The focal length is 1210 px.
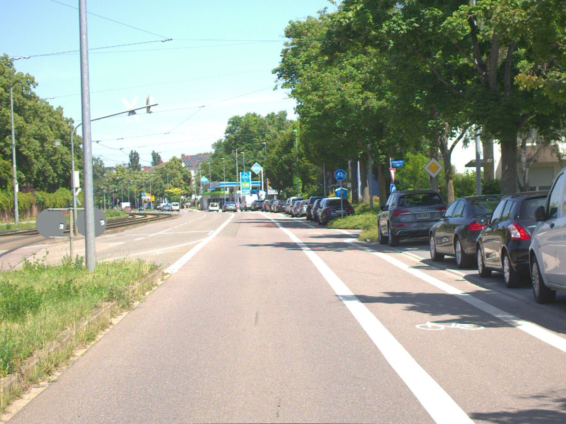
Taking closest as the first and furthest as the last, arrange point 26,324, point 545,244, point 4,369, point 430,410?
point 430,410, point 4,369, point 26,324, point 545,244

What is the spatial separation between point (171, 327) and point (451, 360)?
3986mm

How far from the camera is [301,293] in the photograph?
733 inches

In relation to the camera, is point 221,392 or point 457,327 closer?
point 221,392

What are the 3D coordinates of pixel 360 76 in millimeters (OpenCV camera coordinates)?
(3854, -6697, 60387)

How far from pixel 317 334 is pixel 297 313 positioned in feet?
7.57

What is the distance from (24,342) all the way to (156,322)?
12.6 feet

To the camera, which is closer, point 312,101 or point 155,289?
point 155,289

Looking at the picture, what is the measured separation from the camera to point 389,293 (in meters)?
18.6

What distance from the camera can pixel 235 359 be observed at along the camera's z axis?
11.1 metres

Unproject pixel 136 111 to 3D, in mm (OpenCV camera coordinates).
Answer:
(-6761, -4633, 55862)

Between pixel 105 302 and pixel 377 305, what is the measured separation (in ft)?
12.8

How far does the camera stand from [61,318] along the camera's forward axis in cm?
1245

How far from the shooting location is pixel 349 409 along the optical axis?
334 inches

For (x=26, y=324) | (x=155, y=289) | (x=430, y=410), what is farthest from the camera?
(x=155, y=289)

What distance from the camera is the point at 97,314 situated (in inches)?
531

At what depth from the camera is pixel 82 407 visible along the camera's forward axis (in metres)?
8.66

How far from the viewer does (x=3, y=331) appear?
11.6m

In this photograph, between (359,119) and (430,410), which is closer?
(430,410)

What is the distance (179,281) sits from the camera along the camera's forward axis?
2103 cm

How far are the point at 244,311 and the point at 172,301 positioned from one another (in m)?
1.78

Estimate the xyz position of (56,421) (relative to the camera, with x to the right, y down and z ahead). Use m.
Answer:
(-1.50, 1.38, 8.01)

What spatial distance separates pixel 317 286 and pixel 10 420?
1232cm
